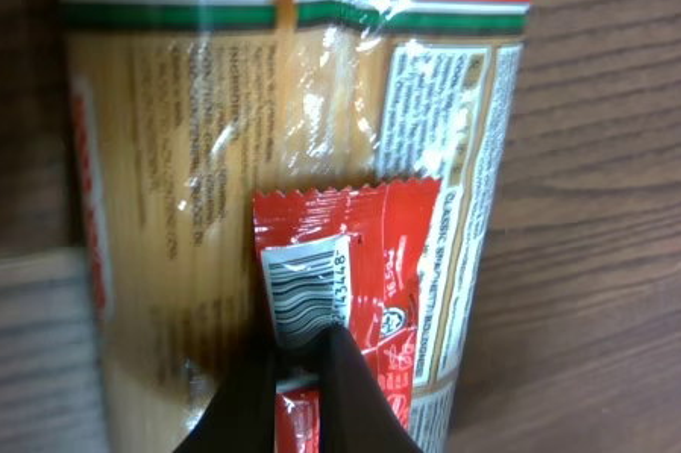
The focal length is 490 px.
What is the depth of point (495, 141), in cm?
9.2
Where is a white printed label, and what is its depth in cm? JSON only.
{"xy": [305, 265], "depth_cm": 8.0}
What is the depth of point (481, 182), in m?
0.094
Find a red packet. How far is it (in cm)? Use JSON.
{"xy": [338, 238], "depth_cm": 8.1}
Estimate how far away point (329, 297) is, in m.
0.084
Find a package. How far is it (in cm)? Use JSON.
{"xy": [294, 35], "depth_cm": 7.1}
